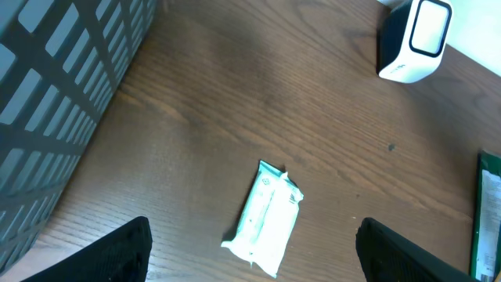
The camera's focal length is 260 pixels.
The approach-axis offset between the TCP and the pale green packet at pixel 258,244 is 0.163 m.
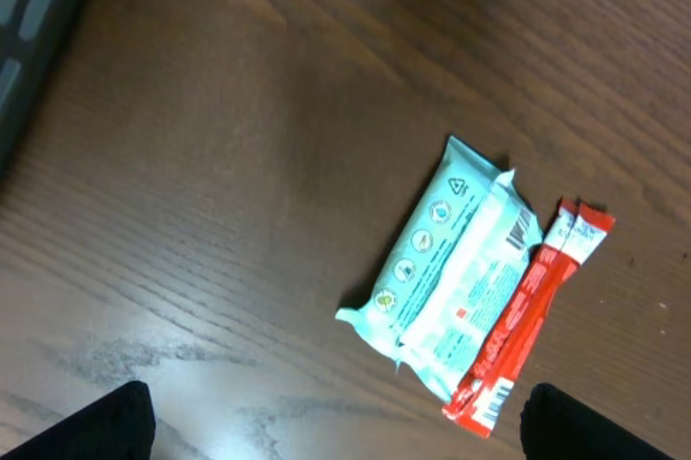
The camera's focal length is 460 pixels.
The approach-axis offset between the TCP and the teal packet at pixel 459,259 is 0.154 m.
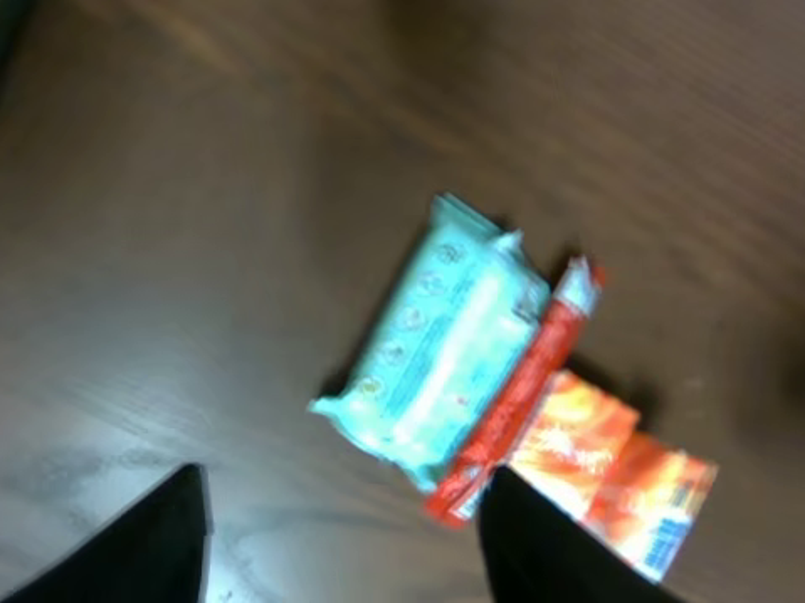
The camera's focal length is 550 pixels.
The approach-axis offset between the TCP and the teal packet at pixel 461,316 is 0.159 m.
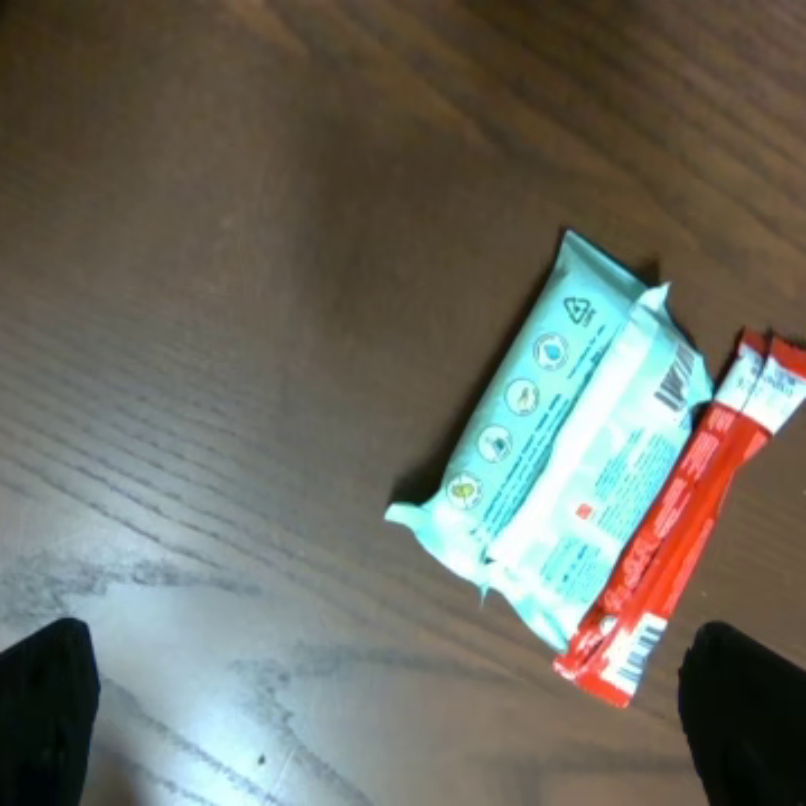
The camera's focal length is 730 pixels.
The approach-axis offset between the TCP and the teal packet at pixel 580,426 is 0.153 m.
